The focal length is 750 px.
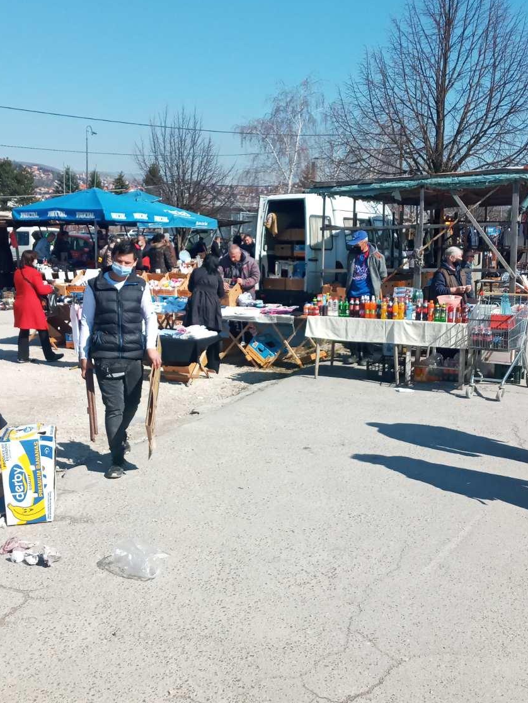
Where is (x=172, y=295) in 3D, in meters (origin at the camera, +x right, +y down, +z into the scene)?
(-1.69, -1.04, 13.85)

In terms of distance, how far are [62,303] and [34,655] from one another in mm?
10198

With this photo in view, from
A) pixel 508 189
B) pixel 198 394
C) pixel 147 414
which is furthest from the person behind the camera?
pixel 508 189

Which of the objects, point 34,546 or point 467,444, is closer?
point 34,546

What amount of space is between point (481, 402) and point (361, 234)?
13.2ft

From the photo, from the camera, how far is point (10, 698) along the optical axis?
3.34m

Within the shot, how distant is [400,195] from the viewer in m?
13.1

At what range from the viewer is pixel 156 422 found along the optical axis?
28.2 feet

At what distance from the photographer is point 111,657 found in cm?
368

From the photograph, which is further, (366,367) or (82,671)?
(366,367)

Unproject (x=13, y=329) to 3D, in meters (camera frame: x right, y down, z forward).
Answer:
(-5.39, -0.48, 16.10)

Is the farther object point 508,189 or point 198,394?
point 508,189

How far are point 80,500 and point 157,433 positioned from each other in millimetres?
2210

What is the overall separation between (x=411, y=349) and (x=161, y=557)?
660cm

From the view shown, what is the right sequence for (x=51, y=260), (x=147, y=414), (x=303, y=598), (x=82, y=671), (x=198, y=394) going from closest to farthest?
(x=82, y=671)
(x=303, y=598)
(x=147, y=414)
(x=198, y=394)
(x=51, y=260)

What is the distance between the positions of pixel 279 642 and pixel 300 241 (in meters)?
13.7

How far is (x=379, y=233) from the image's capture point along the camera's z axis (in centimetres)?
1712

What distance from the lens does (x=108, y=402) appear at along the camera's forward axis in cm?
615

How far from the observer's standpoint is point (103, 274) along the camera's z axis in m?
6.27

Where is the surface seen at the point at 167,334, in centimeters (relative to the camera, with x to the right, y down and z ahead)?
(-139, -25, 1079)

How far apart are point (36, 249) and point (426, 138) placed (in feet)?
40.6

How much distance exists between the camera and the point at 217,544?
199 inches

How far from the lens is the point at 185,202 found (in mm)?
43296
